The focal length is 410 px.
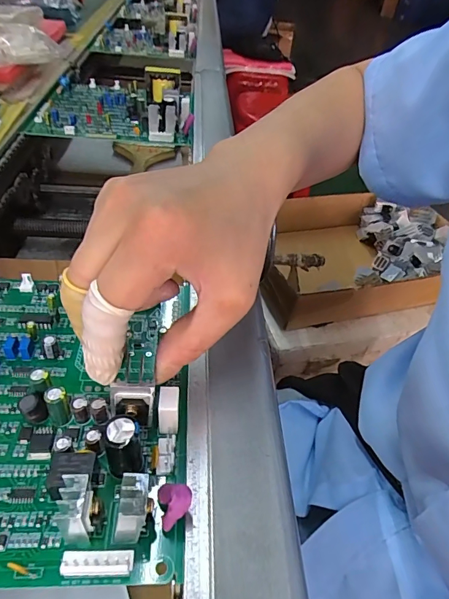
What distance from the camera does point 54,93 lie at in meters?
0.55

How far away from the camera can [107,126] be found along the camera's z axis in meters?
0.49

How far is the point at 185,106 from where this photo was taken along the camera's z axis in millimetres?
515

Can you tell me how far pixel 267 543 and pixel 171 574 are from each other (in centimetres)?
4.1

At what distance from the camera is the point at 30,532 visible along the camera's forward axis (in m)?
0.17

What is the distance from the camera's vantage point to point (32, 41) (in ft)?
1.79

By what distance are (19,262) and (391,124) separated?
358mm

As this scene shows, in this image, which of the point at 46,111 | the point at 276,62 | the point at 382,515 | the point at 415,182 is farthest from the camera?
the point at 276,62

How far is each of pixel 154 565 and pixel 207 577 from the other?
0.076 feet

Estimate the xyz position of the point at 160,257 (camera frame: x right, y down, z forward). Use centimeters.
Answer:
(-2.4, -1.6, 15.5)

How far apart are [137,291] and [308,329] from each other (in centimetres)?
48.6

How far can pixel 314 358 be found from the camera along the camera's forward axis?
0.62 meters

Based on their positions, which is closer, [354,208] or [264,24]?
[354,208]

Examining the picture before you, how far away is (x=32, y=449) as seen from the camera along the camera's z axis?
0.20 m

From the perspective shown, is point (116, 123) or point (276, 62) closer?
point (116, 123)

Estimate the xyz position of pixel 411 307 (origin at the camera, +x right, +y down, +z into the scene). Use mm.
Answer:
(303, 13, 669)

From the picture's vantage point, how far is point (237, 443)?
198 mm

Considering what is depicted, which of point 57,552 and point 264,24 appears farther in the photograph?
point 264,24

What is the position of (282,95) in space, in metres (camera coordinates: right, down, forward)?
(0.264, -0.929, 1.883)

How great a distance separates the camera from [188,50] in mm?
768

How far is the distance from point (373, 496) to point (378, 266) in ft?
1.61

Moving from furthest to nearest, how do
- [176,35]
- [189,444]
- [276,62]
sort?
[276,62], [176,35], [189,444]

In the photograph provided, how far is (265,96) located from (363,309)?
150.1 centimetres
